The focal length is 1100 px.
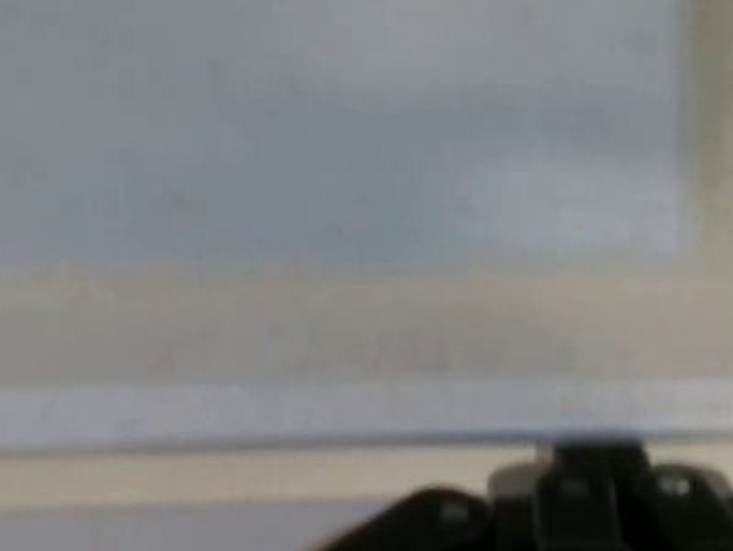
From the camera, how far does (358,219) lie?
335 millimetres

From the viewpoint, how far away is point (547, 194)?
341 millimetres

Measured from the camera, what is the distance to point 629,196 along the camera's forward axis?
34.2cm

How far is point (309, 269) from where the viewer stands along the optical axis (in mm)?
330

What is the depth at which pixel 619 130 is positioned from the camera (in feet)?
1.143

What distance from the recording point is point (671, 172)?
345mm

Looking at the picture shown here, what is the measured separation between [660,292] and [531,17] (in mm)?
99

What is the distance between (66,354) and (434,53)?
0.147m

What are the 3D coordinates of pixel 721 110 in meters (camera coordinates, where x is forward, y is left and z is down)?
(0.352, -0.114, -0.053)

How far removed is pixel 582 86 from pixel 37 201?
173 mm

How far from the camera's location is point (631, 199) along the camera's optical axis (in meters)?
0.342

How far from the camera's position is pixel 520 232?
1.105 feet

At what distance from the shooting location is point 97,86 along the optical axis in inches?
13.50

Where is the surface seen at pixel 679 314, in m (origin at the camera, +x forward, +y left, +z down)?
(0.334, -0.095, 0.012)

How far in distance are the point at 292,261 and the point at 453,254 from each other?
0.159ft

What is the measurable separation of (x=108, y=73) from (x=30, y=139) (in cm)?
3.2

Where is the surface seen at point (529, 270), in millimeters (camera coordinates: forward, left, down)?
(333, -50, -1)

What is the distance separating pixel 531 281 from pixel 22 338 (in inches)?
5.91
